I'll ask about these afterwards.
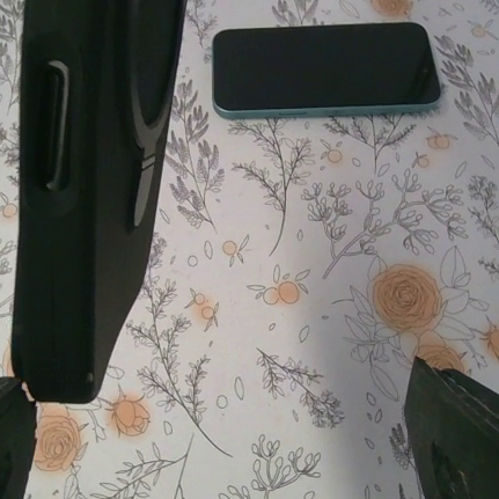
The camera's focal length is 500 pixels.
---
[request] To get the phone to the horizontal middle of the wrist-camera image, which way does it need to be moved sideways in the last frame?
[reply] left
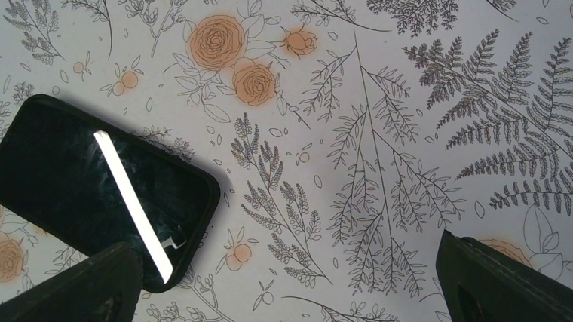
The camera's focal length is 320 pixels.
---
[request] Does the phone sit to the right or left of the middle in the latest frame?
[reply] left
